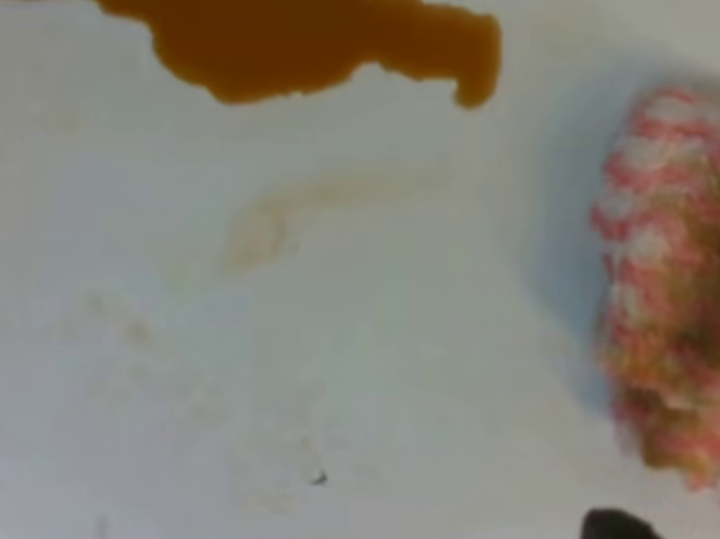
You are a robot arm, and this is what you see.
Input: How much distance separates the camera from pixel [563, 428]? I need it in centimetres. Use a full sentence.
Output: In this image, the depth of pixel [563, 428] is roughly 27.5 centimetres.
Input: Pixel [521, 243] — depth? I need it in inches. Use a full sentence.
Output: The estimated depth of pixel [521, 243] from the camera is 11.3 inches.
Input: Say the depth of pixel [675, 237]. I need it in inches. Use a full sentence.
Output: Measured from the camera, pixel [675, 237] is 10.1 inches away.
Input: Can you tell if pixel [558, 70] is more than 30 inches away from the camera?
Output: nope
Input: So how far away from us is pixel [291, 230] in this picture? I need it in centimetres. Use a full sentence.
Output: Relative to the camera, pixel [291, 230] sits at a depth of 30.5 centimetres.
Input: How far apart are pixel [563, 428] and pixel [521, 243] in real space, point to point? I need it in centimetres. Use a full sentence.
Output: The actual distance between pixel [563, 428] and pixel [521, 243] is close to 5.7 centimetres.
